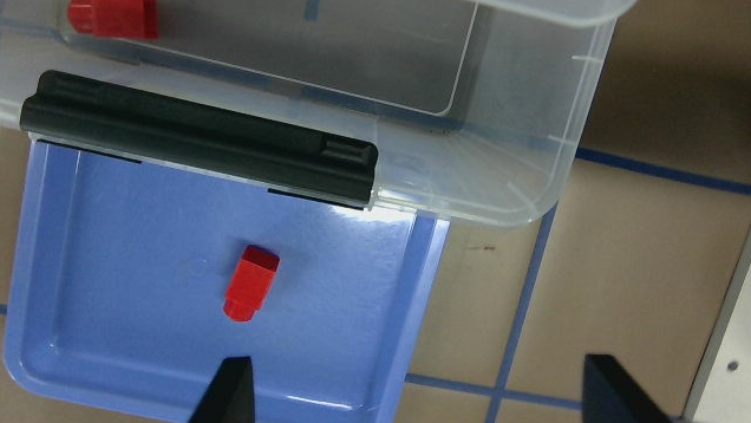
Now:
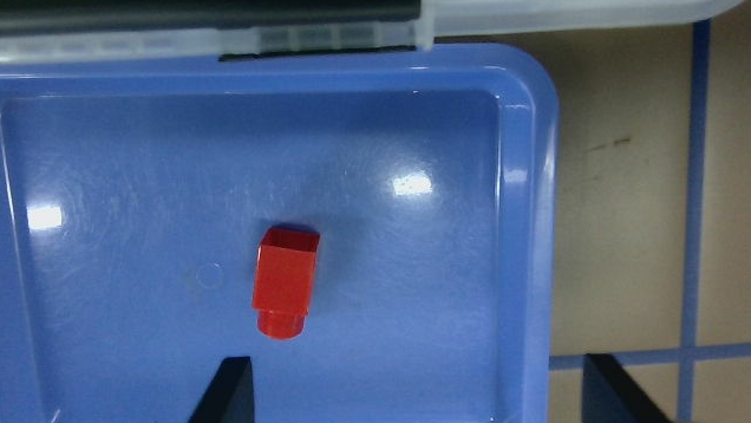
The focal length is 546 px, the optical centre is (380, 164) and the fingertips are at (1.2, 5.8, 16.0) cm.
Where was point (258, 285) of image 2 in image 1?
[232, 283]
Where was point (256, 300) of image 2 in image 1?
[227, 292]
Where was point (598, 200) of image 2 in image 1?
[465, 281]
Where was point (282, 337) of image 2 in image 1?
[237, 319]
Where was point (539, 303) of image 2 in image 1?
[408, 338]
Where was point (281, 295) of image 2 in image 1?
[245, 294]
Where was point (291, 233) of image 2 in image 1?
[261, 253]
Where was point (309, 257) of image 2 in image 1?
[271, 274]
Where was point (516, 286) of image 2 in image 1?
[397, 324]
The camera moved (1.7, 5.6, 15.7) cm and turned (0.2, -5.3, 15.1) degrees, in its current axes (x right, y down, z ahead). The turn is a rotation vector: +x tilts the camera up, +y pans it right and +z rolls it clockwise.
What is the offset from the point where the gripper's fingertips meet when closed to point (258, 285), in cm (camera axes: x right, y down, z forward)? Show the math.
Same point in image 1: (232, 283)
Lens distortion: small
Corrected for the turn = (232, 283) rotated by (-0.2, 5.3, -15.1) degrees = (320, 310)
Shift in x = 320 - 258 = 62 px
Pixels from centre = 320 - 380 = -60 px
Depth = (focal length * move right - pixels from centre * move ahead) / shift = (546 * 1.7 - (-60) * 15.7) / 62 = (928.2 - (-942)) / 62 = 1870.2 / 62 = 30.2 cm
Right of the camera = (x - centre x) * depth / focal length = (258 - 380) * 30.2 / 546 = -6.7 cm
Down from the camera = (y - centre y) * depth / focal length = (285 - 164) * 30.2 / 546 = 6.7 cm
From the fingertips = (right, down, depth) - fingertips = (-6.7, 6.7, 30.2) - (1.2, 5.8, 16.0) = (-7.9, 0.9, 14.2) cm
Between the fingers? no
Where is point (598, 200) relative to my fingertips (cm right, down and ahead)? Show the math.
Same point in image 1: (465, 281)
Lens distortion: small
Corrected for the turn = (465, 281) rotated by (-0.2, 5.3, -15.1) degrees = (546, 252)
Shift in x = 546 - 598 = -52 px
Pixels from centre = 546 - 380 = 166 px
Depth = (focal length * move right - pixels from centre * move ahead) / shift = (546 * 1.7 - 166 * 15.7) / (-52) = (928.2 - 2606.2) / (-52) = -1678 / (-52) = 32.3 cm
Right of the camera = (x - centre x) * depth / focal length = (598 - 380) * 32.3 / 546 = 12.9 cm
Down from the camera = (y - centre y) * depth / focal length = (200 - 164) * 32.3 / 546 = 2.1 cm
From the fingertips = (right, down, depth) - fingertips = (12.9, 2.1, 32.3) - (1.2, 5.8, 16.0) = (11.7, -3.7, 16.3) cm
Between the fingers? no
